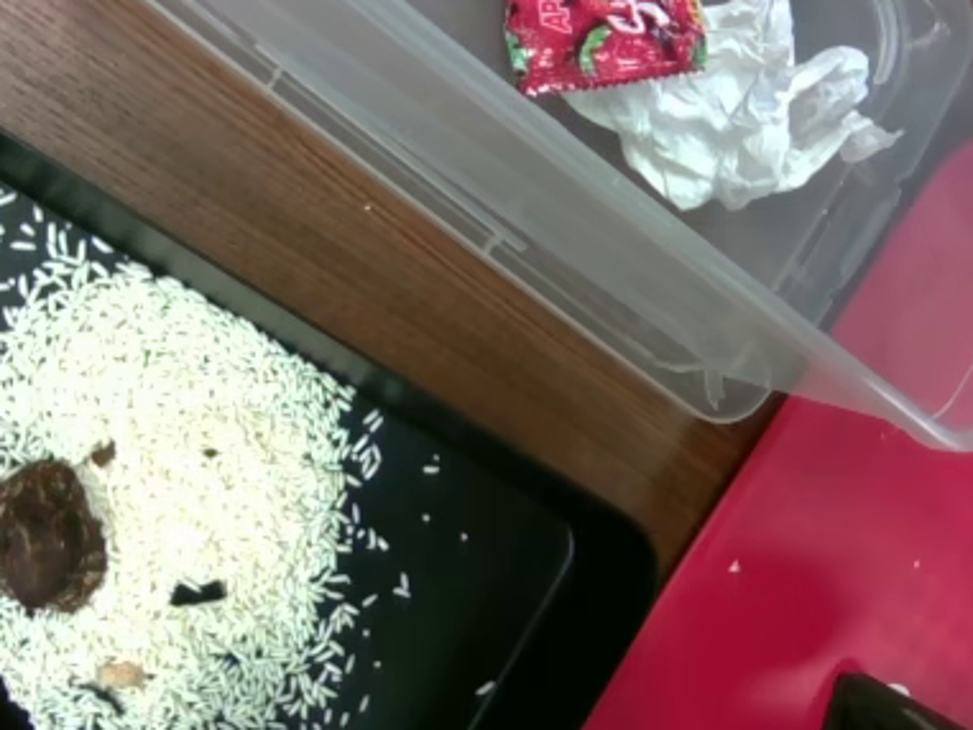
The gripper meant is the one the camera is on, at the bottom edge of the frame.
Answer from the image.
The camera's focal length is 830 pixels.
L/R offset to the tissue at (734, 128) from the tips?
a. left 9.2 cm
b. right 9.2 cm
b. right 9.2 cm

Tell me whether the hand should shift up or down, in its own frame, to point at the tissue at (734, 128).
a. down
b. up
b. up

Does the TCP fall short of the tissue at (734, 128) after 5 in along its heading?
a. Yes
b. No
a. Yes

